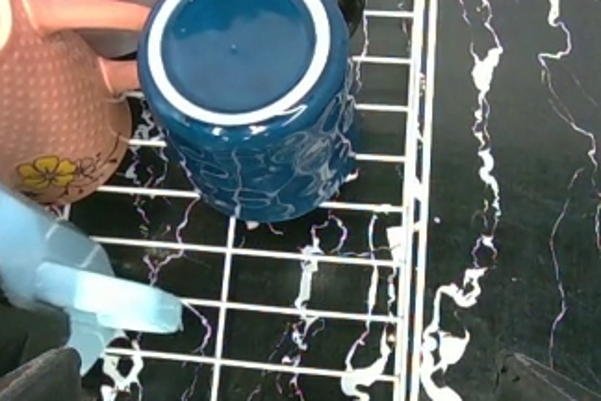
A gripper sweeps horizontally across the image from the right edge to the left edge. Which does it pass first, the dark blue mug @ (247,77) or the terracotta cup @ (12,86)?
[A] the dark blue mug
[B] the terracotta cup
A
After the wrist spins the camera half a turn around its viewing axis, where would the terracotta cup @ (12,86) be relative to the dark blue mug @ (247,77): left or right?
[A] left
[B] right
B
